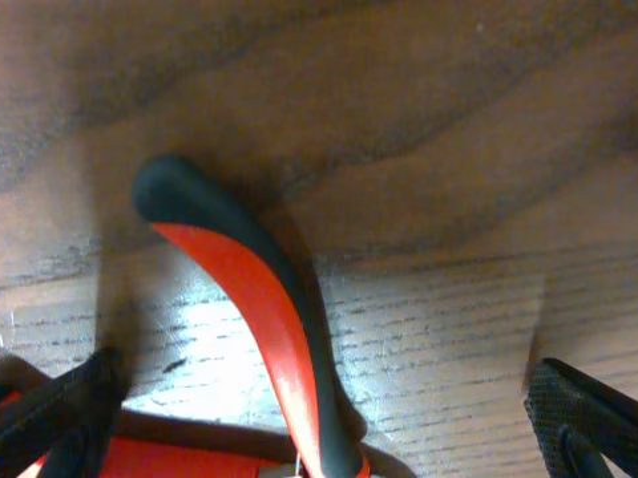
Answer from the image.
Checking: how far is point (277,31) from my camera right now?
Close to 0.072 m.
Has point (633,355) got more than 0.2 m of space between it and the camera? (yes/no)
no
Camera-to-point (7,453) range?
Somewhere near 0.065 m.
